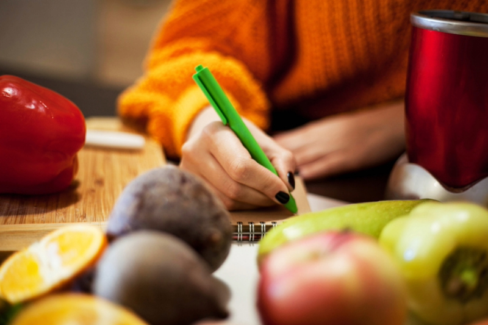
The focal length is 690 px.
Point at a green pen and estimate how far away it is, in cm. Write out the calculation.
Location: (233, 121)
Endpoints: (196, 67), (296, 213)
Span in the image = sqrt((296 - 196)^2 + (213 - 67)^2) = 177 px
Real span ≈ 12.6 cm
Depth = focal length * real span / span in the image = 690 * 12.6 / 177 = 49.1 cm
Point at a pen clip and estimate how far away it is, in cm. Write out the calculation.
Location: (208, 94)
Endpoints: (195, 67), (226, 124)
Span in the image = sqrt((226 - 195)^2 + (124 - 67)^2) = 65 px
Real span ≈ 4.5 cm
Depth = focal length * real span / span in the image = 690 * 4.5 / 65 = 47.8 cm
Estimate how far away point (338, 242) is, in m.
0.332
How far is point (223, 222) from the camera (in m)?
0.381
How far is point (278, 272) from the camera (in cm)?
33.0
